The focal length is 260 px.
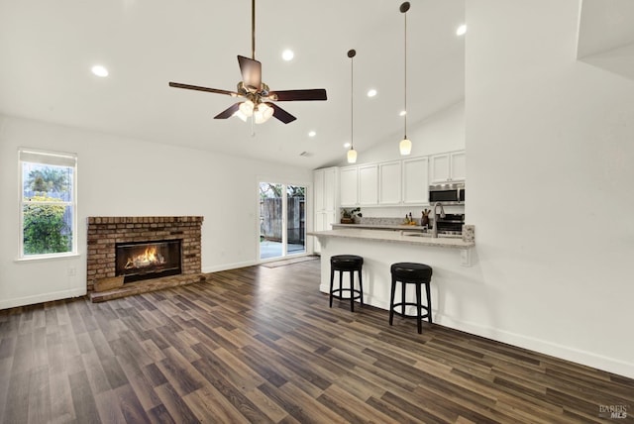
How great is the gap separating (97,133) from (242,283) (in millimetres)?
3494

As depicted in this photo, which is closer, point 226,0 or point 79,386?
point 79,386

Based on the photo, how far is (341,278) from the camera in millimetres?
3643

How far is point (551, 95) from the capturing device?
250cm

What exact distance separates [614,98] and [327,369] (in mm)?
3367

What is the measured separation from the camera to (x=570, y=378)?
2.09 meters

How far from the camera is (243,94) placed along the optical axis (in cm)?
228

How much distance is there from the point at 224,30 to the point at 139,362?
3.47 m

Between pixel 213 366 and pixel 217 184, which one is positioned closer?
pixel 213 366

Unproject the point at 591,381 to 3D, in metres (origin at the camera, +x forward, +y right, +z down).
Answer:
(2.06, 2.16, 1.33)

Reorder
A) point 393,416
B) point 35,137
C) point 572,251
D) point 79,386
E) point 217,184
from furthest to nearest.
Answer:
point 217,184, point 35,137, point 572,251, point 79,386, point 393,416

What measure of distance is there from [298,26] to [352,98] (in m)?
1.89

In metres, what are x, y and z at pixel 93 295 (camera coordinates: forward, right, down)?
(3.95, -3.36, 1.26)

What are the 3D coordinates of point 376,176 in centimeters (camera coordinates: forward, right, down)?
(670, 153, -90)

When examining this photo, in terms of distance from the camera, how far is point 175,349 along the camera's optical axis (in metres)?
2.57

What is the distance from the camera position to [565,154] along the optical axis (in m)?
2.42

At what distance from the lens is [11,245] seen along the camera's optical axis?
12.1 feet

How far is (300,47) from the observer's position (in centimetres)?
337

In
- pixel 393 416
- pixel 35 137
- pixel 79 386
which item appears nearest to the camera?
pixel 393 416

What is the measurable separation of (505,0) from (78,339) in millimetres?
5667

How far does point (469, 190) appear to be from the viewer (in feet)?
9.72

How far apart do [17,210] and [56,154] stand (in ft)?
3.13

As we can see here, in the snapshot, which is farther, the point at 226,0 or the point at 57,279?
the point at 57,279
